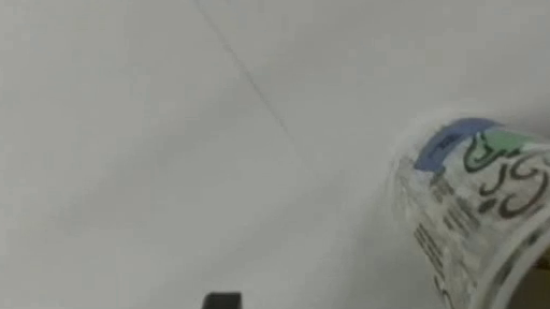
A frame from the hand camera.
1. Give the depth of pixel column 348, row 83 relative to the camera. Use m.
Somewhere near 0.318 meters.
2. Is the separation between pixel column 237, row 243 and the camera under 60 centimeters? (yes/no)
yes
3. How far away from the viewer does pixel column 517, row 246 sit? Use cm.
22.7 centimeters, roughly.
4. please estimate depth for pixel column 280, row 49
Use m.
0.307 meters.
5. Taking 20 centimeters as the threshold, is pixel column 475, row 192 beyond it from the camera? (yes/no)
yes
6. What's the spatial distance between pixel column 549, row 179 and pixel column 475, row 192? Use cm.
I'd say 2.8 centimeters.
